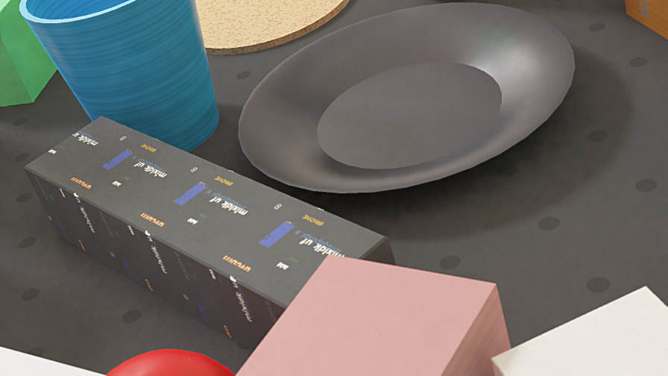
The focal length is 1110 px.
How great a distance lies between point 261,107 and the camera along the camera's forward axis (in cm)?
51.1

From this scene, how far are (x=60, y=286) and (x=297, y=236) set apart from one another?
5.24 inches

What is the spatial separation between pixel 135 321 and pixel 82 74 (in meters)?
0.123

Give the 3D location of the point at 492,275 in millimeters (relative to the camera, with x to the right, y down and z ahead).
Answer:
(57, 32, 400)

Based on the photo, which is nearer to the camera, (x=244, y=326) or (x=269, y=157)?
(x=244, y=326)

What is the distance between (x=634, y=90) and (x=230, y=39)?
0.756 ft

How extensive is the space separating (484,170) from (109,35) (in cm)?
17.0

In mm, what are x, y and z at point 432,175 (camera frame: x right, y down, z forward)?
(38, -5, 430)

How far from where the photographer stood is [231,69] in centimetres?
58.4

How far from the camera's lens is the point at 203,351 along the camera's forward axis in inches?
16.05

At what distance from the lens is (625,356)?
288 mm

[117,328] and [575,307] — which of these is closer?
[575,307]

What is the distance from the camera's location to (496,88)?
1.619 ft

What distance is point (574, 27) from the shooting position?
20.74 inches

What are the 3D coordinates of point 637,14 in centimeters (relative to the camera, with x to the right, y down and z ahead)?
(14.1, -8.0, 51.3)

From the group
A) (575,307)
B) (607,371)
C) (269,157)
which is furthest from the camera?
(269,157)

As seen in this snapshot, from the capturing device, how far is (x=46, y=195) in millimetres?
474

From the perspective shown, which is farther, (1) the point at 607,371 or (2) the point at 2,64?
(2) the point at 2,64

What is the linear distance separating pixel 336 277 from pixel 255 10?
32.4cm

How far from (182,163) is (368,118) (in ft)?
0.324

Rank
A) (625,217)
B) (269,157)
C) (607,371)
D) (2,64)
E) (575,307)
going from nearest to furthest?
(607,371) → (575,307) → (625,217) → (269,157) → (2,64)

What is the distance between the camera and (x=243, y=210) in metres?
0.404

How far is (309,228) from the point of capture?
0.385 m
